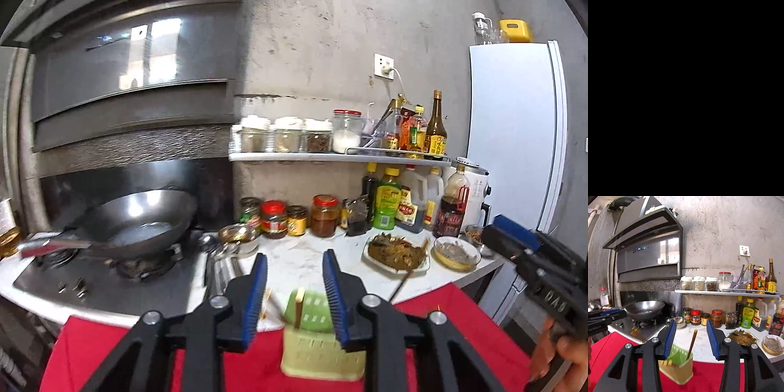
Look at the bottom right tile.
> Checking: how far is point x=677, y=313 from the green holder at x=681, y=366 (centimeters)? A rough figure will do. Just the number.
63
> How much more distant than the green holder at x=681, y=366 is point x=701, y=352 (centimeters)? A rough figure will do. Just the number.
21
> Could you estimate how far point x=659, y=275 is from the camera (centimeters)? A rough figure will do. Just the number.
80
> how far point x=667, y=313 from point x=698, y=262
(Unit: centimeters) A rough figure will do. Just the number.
54
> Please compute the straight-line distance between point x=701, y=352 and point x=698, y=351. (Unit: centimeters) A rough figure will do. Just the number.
2
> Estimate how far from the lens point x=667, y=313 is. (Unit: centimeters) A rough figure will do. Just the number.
87
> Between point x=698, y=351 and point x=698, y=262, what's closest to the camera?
point x=698, y=351
